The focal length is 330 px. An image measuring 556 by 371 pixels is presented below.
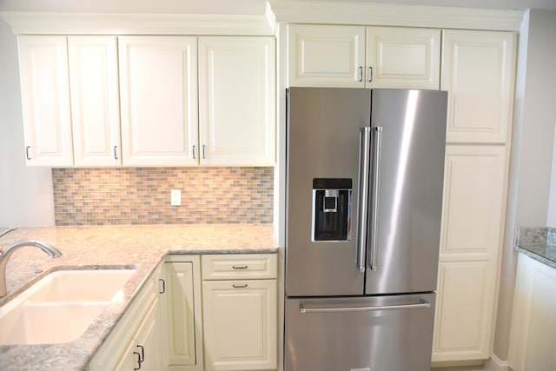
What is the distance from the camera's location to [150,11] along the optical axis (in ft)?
6.66

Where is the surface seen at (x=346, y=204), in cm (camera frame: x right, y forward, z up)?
(39, 190, -11)

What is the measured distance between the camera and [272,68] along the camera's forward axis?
2.13 m

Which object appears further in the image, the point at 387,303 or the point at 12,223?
the point at 12,223

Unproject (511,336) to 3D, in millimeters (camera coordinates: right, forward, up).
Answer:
(1503, 2139, -974)

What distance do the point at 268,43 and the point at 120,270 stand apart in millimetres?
1597

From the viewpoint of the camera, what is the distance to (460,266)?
2127 millimetres

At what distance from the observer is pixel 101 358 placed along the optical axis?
1109 mm

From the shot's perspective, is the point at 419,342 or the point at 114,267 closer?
the point at 114,267

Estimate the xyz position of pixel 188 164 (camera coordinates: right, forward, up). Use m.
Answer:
(-0.59, 2.19, 0.14)

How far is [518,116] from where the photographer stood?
2.06m

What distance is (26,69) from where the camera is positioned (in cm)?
211

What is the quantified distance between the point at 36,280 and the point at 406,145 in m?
1.97

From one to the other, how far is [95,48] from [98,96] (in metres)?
0.30

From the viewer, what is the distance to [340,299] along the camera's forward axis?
1943mm

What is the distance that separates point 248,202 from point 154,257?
0.90 meters

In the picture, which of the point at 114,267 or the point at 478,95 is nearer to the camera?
the point at 114,267

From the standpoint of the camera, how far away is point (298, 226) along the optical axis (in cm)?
187

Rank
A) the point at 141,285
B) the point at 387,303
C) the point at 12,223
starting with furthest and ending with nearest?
the point at 12,223, the point at 387,303, the point at 141,285

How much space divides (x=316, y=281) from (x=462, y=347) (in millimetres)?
1153

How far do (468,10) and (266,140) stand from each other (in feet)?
4.67

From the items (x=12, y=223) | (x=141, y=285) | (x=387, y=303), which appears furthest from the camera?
(x=12, y=223)

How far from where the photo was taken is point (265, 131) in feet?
7.13
